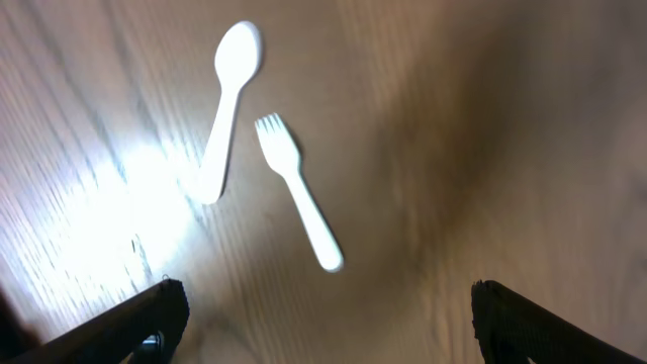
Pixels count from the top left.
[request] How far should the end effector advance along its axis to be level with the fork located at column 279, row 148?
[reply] 8.1 in
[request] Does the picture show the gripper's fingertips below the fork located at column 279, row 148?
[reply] yes
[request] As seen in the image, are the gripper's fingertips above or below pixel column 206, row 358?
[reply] above
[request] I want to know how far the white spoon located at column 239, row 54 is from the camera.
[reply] 11.0 in
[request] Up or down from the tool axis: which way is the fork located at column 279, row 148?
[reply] down
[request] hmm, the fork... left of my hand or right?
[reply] left
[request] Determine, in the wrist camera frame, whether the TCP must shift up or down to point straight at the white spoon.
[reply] up
